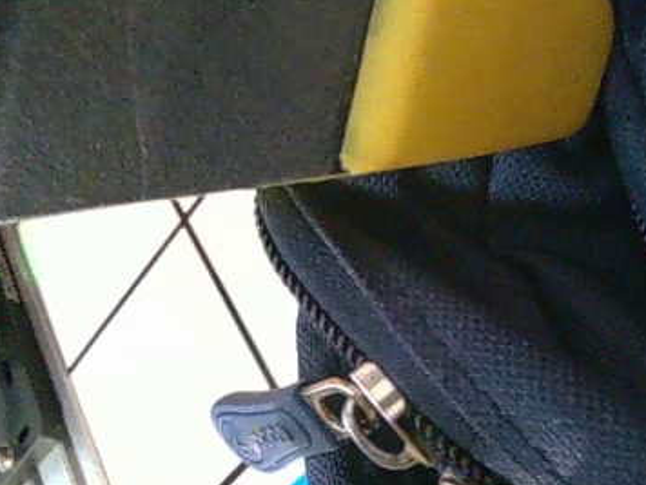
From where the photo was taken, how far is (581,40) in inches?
3.32

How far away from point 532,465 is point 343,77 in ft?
0.139

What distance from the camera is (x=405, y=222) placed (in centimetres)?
8.5

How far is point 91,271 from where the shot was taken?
0.336 meters

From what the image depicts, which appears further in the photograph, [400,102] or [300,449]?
[300,449]

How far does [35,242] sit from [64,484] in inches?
4.88

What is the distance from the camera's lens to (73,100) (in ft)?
0.211

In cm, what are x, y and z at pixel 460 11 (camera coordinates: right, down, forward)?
(1.3, -2.2, 6.9)

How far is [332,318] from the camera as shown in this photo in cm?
8.5

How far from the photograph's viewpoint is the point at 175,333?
290 mm

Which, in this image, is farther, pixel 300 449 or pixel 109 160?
pixel 300 449

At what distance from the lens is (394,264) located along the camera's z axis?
0.258ft

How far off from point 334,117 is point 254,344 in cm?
20.0

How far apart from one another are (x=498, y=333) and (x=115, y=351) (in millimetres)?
266

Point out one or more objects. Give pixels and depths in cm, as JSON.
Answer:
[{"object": "zip pulls", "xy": [349, 411], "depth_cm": 8.5}]

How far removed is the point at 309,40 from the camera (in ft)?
0.216

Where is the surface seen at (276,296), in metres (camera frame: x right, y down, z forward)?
(-0.016, 0.020, 0.257)
